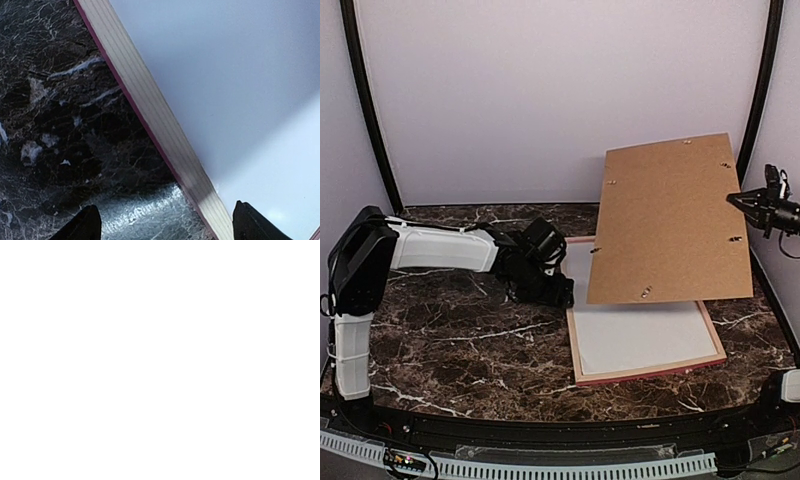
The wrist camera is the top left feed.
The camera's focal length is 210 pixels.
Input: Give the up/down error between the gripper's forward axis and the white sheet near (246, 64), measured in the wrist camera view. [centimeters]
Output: up: 5.9 centimetres
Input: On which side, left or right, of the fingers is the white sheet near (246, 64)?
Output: right
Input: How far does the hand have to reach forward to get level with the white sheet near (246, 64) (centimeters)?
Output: 7.4 centimetres
